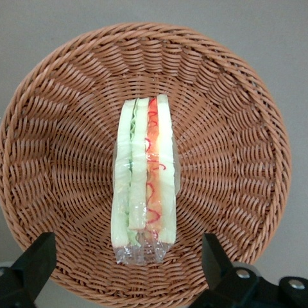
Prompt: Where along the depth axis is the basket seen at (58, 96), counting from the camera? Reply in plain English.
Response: 25.8cm, roughly.

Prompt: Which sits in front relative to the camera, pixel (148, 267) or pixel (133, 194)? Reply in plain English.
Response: Pixel (133, 194) sits closer.

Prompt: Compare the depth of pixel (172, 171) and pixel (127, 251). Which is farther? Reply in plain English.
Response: It would be pixel (172, 171).

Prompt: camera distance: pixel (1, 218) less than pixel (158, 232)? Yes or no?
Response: No

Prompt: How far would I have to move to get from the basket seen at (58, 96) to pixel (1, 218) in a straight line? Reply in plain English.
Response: About 17.5cm, straight-line.

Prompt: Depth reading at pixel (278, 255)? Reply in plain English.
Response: Approximately 32.0cm.

